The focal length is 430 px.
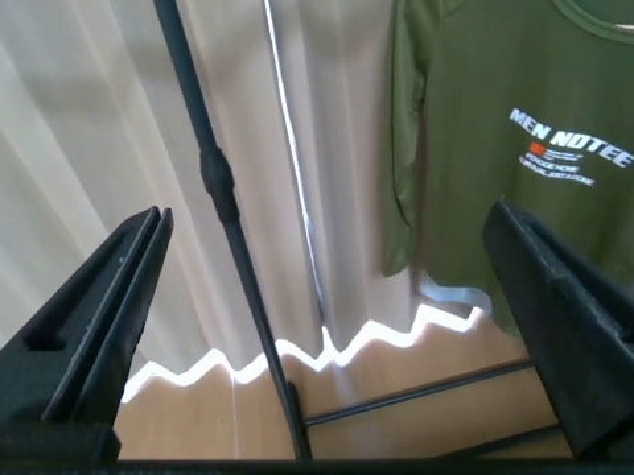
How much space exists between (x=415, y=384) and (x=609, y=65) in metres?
0.818

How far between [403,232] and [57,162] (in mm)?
598

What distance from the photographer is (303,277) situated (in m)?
0.886

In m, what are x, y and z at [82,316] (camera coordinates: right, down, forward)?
(-0.074, 0.025, 0.131)

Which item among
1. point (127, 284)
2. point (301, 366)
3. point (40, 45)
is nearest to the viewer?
point (127, 284)

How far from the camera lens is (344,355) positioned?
1.061 meters

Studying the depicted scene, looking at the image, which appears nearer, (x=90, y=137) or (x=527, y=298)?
(x=527, y=298)

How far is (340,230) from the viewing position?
83.3 centimetres

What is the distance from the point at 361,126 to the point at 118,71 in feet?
1.225

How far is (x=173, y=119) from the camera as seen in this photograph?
0.640 meters

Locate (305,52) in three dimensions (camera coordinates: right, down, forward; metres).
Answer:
(-0.017, -0.261, 0.602)

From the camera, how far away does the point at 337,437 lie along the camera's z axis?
999mm

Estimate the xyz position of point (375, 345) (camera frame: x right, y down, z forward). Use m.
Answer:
(0.147, 0.273, 1.100)

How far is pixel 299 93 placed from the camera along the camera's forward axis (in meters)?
0.640

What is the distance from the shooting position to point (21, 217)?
0.717 metres

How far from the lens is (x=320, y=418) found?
0.996 m

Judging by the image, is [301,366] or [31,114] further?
[301,366]

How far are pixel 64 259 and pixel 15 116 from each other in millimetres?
295

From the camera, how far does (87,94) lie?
592 millimetres

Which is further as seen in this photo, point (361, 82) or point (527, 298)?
point (361, 82)

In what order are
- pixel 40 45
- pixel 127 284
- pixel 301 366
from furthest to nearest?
pixel 301 366 > pixel 40 45 > pixel 127 284

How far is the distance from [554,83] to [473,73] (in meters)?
0.103

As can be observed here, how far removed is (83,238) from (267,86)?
443 millimetres
